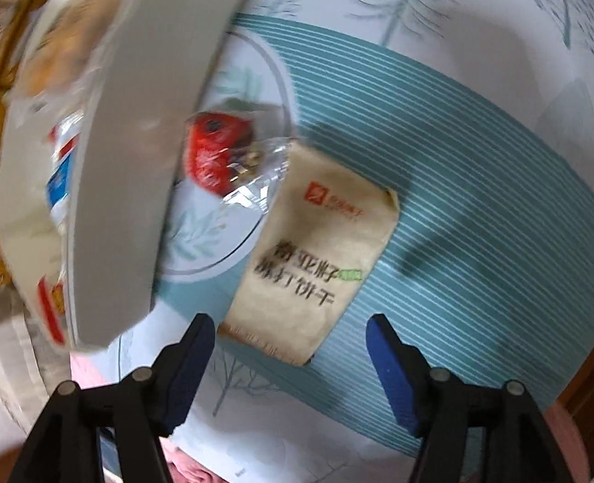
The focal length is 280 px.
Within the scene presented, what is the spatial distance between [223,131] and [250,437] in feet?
0.802

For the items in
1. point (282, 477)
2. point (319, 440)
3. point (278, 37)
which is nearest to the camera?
point (278, 37)

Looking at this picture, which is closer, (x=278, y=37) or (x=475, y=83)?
(x=475, y=83)

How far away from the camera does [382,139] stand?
0.449 ft

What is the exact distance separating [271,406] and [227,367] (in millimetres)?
46

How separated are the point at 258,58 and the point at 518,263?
0.654ft

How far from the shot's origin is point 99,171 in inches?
4.84

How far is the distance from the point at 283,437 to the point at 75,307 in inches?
7.38

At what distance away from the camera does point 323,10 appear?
13.2 centimetres

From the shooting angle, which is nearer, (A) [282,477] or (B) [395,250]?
(B) [395,250]

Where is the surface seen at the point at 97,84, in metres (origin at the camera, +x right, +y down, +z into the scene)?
(-0.098, -0.078, 0.095)

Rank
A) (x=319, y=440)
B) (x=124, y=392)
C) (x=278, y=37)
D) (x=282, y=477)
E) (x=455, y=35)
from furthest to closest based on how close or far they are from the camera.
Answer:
(x=282, y=477) → (x=319, y=440) → (x=278, y=37) → (x=455, y=35) → (x=124, y=392)

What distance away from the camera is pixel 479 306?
5.17 inches

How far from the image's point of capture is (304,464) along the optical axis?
19.0cm

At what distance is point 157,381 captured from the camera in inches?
2.66

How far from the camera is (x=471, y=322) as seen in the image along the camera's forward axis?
134 millimetres

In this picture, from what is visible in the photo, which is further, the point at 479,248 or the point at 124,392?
the point at 479,248

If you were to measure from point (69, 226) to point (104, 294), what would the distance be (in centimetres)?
6.2

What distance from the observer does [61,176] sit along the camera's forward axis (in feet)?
0.517

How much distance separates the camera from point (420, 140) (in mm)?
130

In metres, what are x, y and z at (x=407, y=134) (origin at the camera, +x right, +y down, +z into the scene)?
(0.058, -0.057, 0.132)

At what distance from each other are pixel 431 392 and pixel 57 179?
265 mm

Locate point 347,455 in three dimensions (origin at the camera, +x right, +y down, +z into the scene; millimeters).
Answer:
(42, 172, 175)
